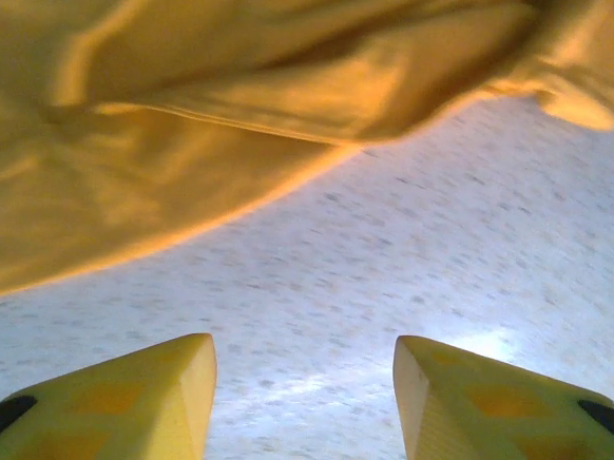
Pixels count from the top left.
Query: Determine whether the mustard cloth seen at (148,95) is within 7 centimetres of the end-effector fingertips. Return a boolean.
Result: false
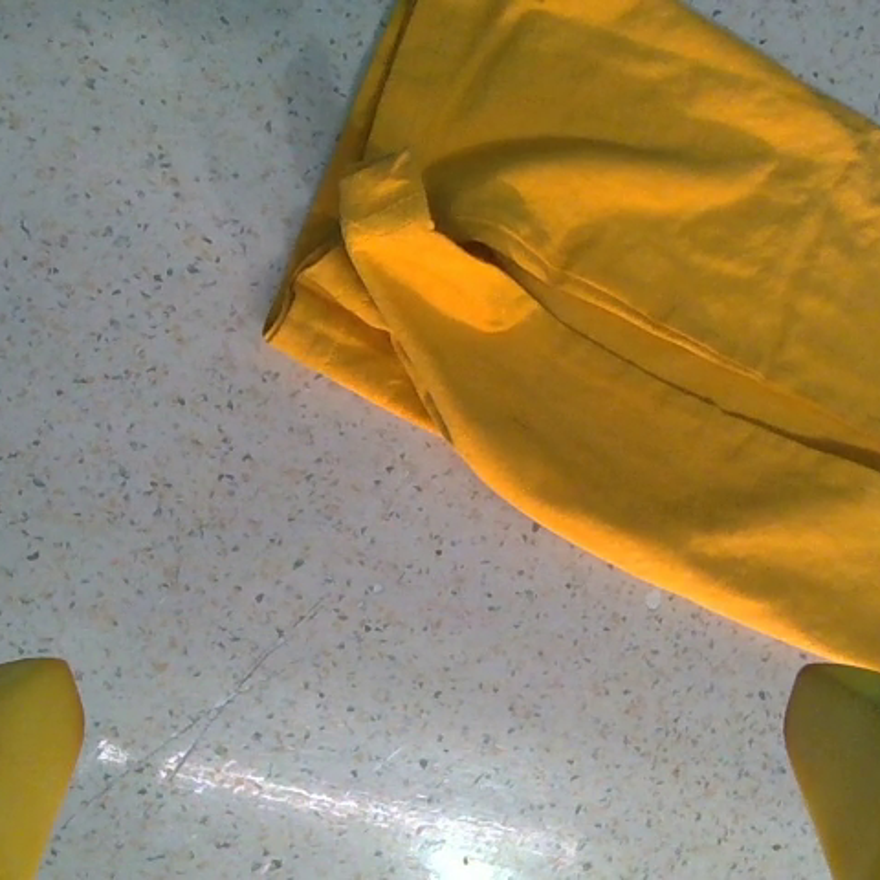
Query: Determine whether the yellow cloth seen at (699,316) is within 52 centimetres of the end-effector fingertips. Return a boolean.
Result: true
